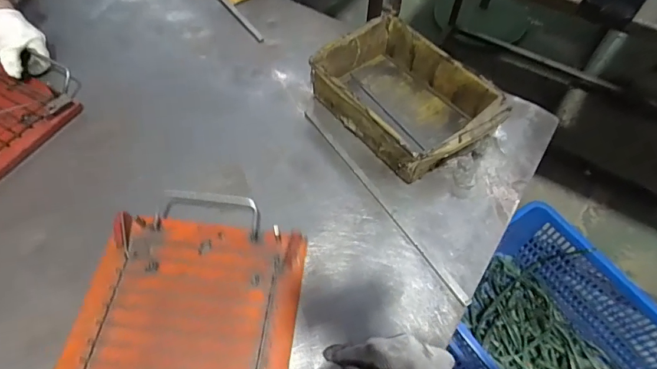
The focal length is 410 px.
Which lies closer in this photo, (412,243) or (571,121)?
(412,243)

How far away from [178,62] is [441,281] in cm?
55.2

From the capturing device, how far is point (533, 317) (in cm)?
111.0

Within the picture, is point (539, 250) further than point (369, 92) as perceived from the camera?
Yes

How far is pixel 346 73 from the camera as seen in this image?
0.677 metres

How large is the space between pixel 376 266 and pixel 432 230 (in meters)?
0.091

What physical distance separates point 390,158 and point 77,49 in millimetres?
567

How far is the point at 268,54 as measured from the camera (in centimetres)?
70.7

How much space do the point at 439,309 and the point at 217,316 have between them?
10.36 inches

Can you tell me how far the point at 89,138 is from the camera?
61.1 centimetres

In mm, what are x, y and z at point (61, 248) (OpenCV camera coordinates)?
(-345, 83, 527)

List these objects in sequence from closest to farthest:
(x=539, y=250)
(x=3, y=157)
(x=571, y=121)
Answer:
(x=3, y=157)
(x=539, y=250)
(x=571, y=121)

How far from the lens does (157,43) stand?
2.358 ft

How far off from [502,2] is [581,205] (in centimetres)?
86.5

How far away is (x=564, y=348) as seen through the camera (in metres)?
1.055

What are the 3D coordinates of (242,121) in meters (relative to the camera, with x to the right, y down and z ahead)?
(-0.137, -0.101, 0.647)

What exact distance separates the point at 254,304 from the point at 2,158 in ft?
1.410

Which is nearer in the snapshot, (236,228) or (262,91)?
(236,228)

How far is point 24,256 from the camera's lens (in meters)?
0.511

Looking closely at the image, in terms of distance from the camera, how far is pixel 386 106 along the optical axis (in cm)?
65.0

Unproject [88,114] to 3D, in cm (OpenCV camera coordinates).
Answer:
(-37.3, -10.9, 63.0)

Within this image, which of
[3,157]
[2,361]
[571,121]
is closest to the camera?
[2,361]

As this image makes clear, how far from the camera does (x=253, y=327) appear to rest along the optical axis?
465mm
